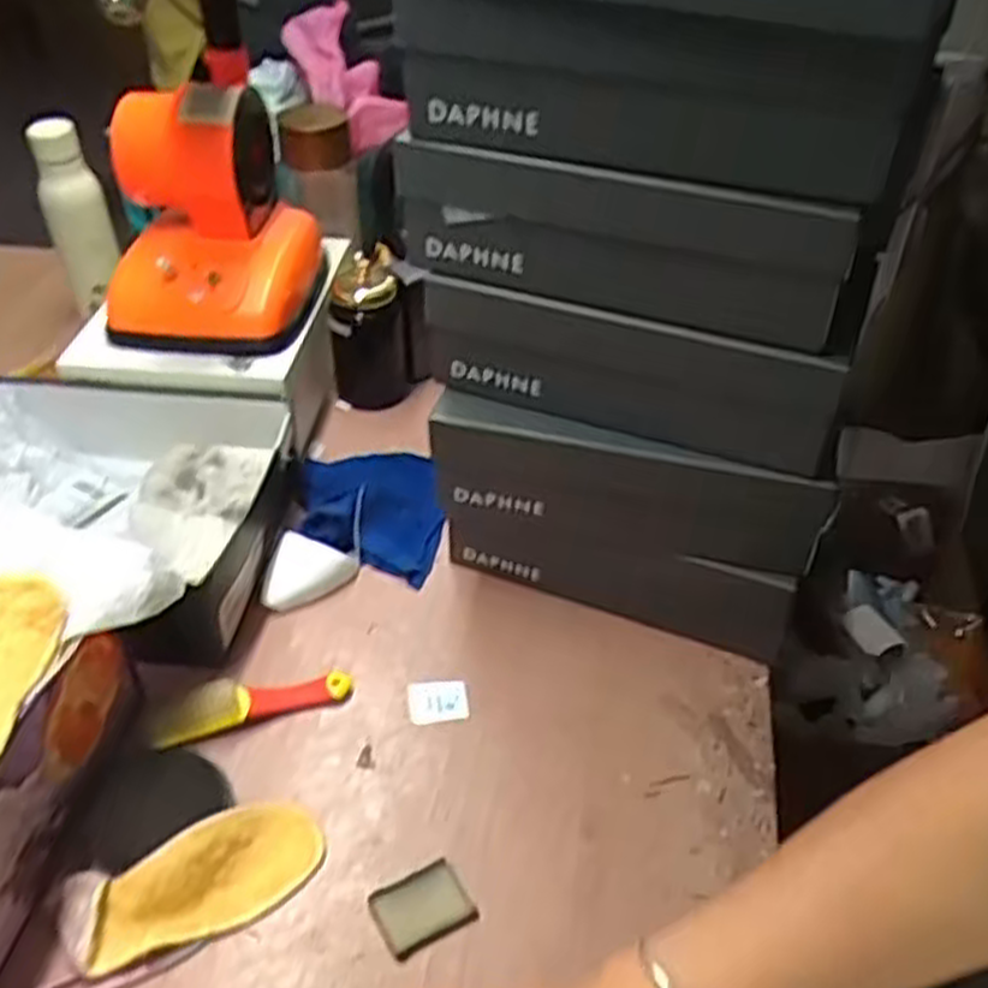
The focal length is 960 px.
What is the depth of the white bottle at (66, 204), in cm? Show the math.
Edges: (40, 118), (101, 303)
Physical size ≈ 21.8 cm
Size in pixels = √((101 - 40)² + (303 - 118)²) = 195 px
Depth = focal length · physical size / size in pixels = 960 · 21.8 / 195 = 107.3 cm
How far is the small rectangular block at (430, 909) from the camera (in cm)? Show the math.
Edges: (379, 931), (462, 884)
Physical size ≈ 6.3 cm
Size in pixels = √((462 - 379)² + (931 - 884)²) = 95 px
Depth = focal length · physical size / size in pixels = 960 · 6.3 / 95 = 63.7 cm
